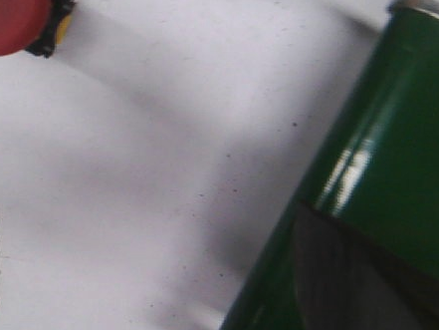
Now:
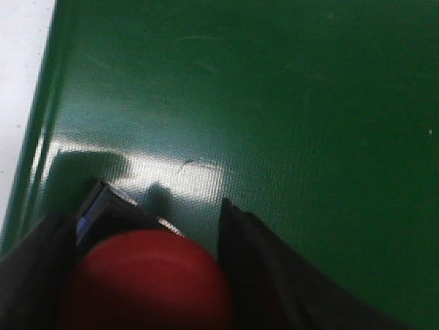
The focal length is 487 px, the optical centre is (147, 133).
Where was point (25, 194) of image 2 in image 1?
[275, 283]
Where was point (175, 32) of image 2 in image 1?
out of view
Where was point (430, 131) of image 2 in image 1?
out of view
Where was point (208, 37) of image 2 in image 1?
out of view
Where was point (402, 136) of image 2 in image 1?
out of view
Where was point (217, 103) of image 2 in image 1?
out of view
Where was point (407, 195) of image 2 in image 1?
out of view
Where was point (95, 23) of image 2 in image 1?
[397, 135]
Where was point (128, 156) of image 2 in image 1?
hidden
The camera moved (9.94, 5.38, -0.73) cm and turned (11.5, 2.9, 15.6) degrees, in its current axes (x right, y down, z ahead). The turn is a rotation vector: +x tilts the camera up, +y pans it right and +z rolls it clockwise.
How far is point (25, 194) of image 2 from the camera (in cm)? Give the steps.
In image 1: (275, 283)
Lens distortion: small
Without the rotation = (275, 283) rotated by (-11.5, -2.9, -15.6) degrees = (310, 353)
Parallax in x = 310 − 25 = 285 px
Pixels from centre = 310 − 147 = 163 px
Depth = (focal length × move right − pixels from centre × move ahead) / parallax = (487 × 9.94 − 163 × (-0.73)) / 285 = (4840.78 − (-118.99)) / 285 = 4959.77 / 285 = 17.4 cm
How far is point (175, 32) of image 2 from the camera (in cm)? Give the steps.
In image 1: out of view, so can't triangulate
Estimated depth ≈ 18.5 cm
